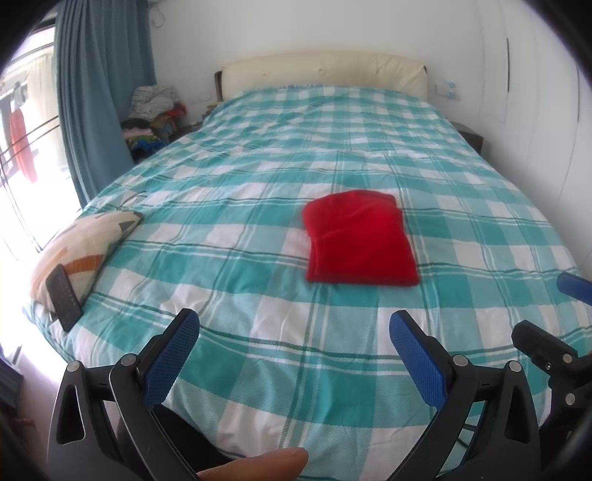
Say which is more distant from the camera: the teal checked bed cover at (259,192) or the red garment at (361,239).
teal checked bed cover
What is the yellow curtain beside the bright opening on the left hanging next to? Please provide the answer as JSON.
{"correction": "The curtain is blue-grey, not yellow.", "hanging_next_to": "the bright opening on the left"}
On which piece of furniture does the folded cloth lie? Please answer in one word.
Bed
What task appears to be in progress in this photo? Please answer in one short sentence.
Someone appears to be folding or arranging a piece of clothing with hand-held grippers.
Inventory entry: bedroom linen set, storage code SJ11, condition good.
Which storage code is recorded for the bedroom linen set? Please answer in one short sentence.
The recorded storage code is SJ11.
So how far is the teal checked bed cover at (259,192) from the red garment at (361,239) (cm)? A rough figure will do.
30
